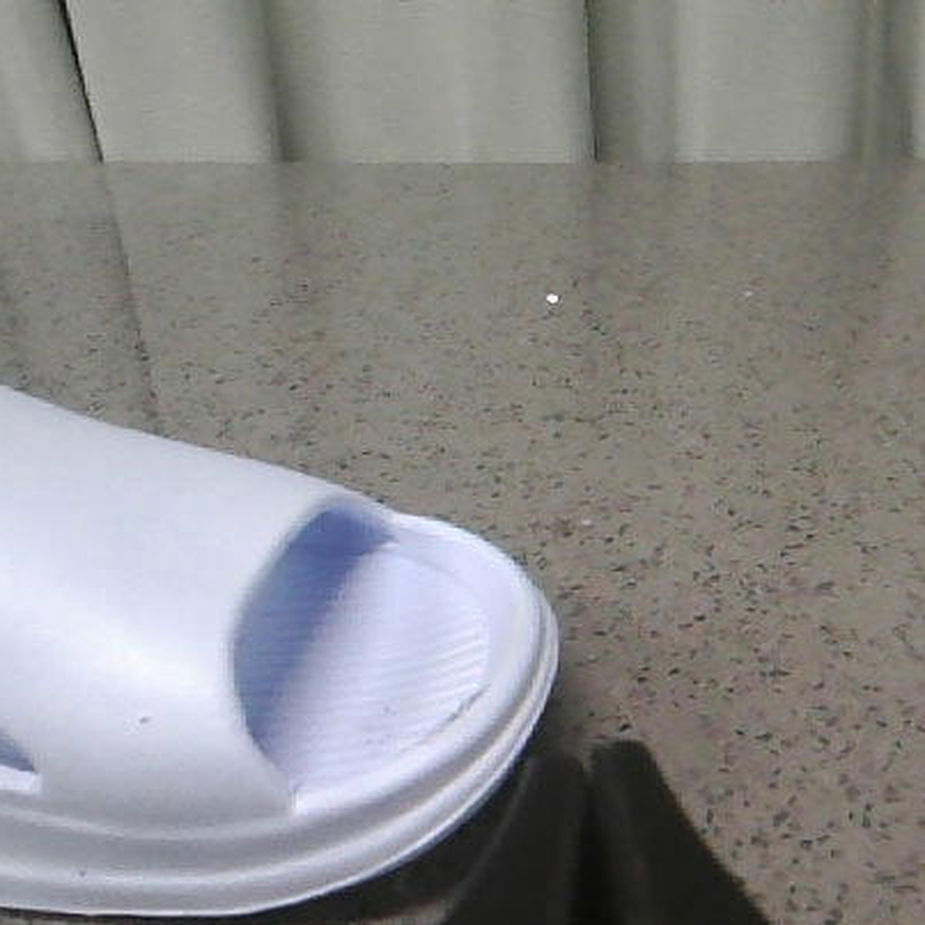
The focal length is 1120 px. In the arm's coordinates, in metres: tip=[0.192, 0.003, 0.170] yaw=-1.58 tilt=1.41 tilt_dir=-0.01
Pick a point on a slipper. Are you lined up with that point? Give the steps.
Slipper: at (145, 664)
Where the gripper would land if it went straight down: below the picture
Offset right in the picture ≈ -0.067 m
Offset up in the picture ≈ 0.051 m
Picture right, in the arm's axes = (cos(yaw), sin(yaw)) = (cos(-1.58), sin(-1.58)) = (-0.009, -1.000)
Picture up, in the arm's axes = (-sin(yaw), cos(yaw)) = (1.000, -0.009)
Move = offset right × picture right + offset up × picture up = -0.067 × (-0.009, -1.000) + 0.051 × (1.000, -0.009) = (0.052, 0.067) m
Goal = tip + move = (0.192, 0.003) + (0.052, 0.067) = (0.244, 0.070) m
Length of the move = √(0.052² + 0.067²) = 0.085 m
Lined up (within 0.02 m)? 0.085 ≥ 0.02, so no
